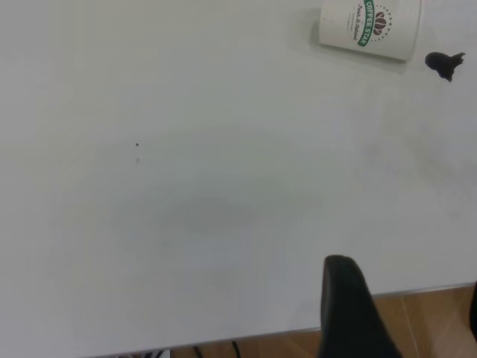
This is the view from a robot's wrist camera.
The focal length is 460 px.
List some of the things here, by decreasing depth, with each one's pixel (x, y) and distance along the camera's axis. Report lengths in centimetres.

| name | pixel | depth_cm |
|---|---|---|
| small black object | [445, 65] | 59.4 |
| white paper cup | [390, 28] | 53.8 |

